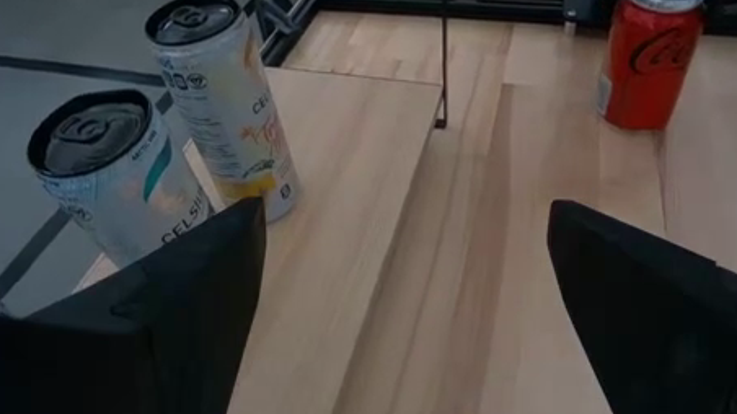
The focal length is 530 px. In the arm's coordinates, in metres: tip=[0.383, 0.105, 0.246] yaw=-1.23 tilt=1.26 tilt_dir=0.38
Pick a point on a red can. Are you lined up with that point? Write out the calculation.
Red can: at (657, 17)
Where the gripper would land if it went straight down: below the picture
Gap right in the picture ≈ 0.191 m
Gap up in the picture ≈ 0.292 m
Picture right, in the arm's axes = (cos(yaw), sin(yaw)) = (cos(-1.23), sin(-1.23)) = (0.334, -0.942)
Picture up, in the arm's axes = (-sin(yaw), cos(yaw)) = (0.942, 0.334)
Move = gap right × picture right + gap up × picture up = 0.191 × (0.334, -0.942) + 0.292 × (0.942, 0.334) = (0.339, -0.082) m
Target = tip + move = (0.383, 0.105) + (0.339, -0.082) = (0.722, 0.023) m
Distance to move = √(0.339² + (-0.082)²) = 0.349 m
Lined up (within 0.02 m)? 0.349 ≥ 0.02, so no
